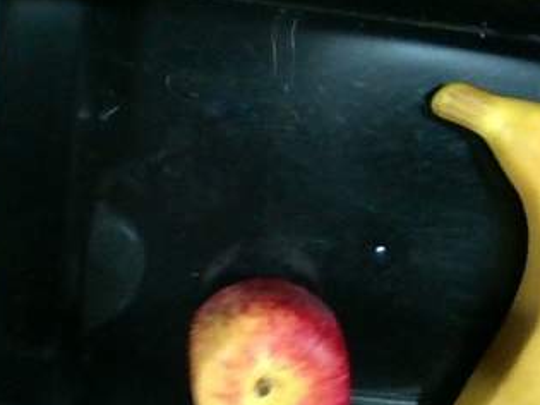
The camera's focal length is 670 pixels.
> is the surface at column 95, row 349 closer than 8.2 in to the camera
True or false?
false
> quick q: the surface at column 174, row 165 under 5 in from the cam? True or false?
false
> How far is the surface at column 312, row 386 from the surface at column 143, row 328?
approximately 4.0 in
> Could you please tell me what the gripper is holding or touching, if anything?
Nothing that can be seen
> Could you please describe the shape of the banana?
The banana is long and curved, with a narrow stem at its top end.
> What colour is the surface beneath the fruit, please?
Black
